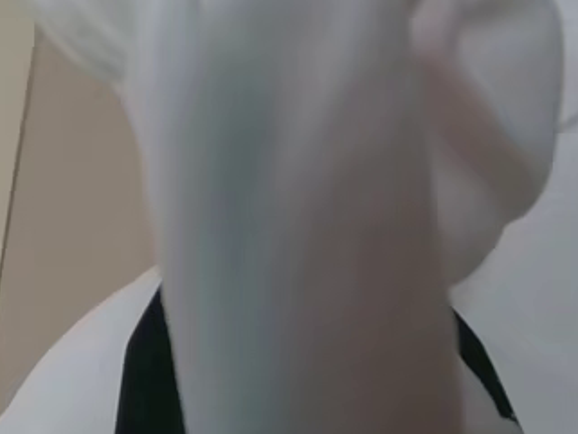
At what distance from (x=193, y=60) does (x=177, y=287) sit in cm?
2.2

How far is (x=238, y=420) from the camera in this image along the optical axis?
0.07 meters

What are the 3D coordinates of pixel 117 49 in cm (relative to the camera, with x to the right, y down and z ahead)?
(-1.9, -1.8, 7.6)

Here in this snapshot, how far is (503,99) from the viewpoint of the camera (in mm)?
84

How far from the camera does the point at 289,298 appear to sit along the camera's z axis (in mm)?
67

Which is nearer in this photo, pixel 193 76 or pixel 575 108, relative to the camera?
pixel 193 76

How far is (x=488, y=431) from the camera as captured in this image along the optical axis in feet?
0.26

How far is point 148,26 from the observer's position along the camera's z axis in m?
0.07

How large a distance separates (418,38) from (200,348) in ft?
0.13

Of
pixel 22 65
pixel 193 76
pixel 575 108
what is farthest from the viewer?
pixel 22 65

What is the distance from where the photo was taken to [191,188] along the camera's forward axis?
0.216 feet

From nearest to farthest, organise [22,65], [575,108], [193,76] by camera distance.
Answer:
[193,76] → [575,108] → [22,65]

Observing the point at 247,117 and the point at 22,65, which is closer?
the point at 247,117

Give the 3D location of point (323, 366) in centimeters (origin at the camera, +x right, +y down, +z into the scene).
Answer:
(0.3, 1.4, 6.9)

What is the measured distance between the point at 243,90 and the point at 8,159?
0.33 m

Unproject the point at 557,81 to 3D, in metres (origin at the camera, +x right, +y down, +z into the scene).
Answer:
(0.033, -0.017, 0.091)

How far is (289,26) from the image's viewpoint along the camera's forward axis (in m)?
0.07

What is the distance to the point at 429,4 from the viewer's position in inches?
2.97

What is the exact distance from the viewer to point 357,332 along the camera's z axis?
6.9 centimetres

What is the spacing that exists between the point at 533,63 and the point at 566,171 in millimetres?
203

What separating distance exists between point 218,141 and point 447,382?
0.109 ft

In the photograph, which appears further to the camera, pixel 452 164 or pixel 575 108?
pixel 575 108
